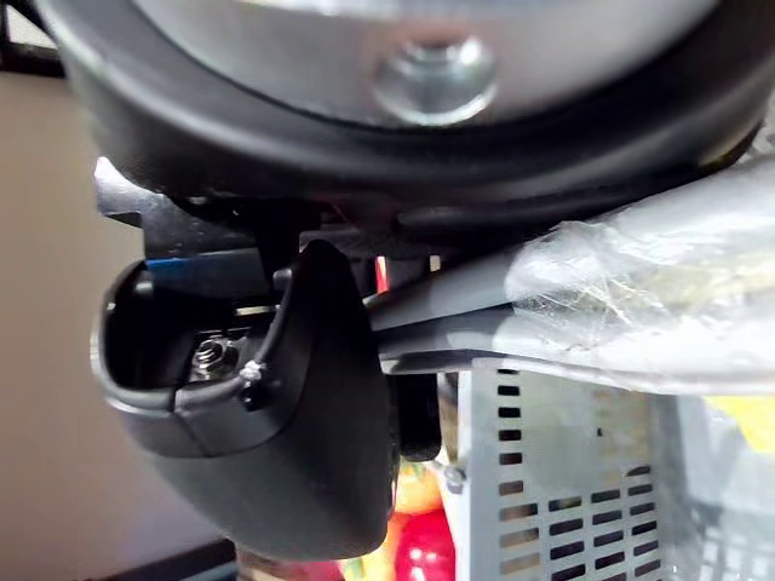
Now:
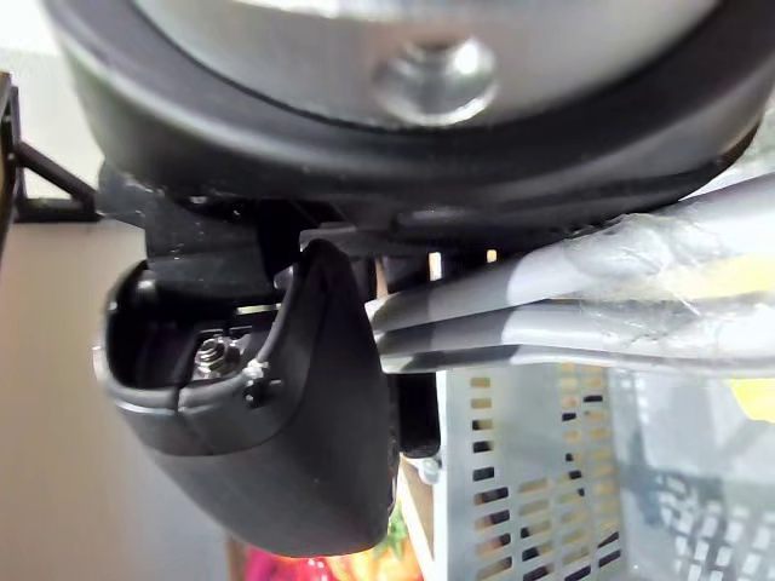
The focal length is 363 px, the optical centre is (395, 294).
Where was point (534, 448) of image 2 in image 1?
[562, 410]
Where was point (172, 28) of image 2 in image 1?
on the gripper
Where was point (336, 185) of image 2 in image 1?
on the gripper
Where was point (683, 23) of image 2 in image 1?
on the gripper
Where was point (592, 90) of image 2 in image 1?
on the gripper
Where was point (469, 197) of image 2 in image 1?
on the gripper
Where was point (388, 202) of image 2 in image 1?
on the gripper
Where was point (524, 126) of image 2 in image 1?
on the gripper
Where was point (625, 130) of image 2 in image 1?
on the gripper
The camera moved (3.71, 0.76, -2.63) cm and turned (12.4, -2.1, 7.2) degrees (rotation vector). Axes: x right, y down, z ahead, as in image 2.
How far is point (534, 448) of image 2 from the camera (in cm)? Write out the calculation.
In image 1: (562, 410)
Lens distortion: small
Without the rotation = (562, 410) rotated by (-12.4, 2.1, -7.2) degrees = (615, 481)
Parallax in x = 615 - 534 = 81 px
Pixels from centre = 615 - 395 = 220 px
Depth = (focal length * move right - pixels from centre * move ahead) / parallax = (363 * 3.71 - 220 * (-2.63)) / 81 = (1346.73 - (-578.6)) / 81 = 1925.33 / 81 = 23.8 cm
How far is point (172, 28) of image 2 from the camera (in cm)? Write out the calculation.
In image 1: it moves with the camera, so can't triangulate
Depth by eye ~ 3.9 cm
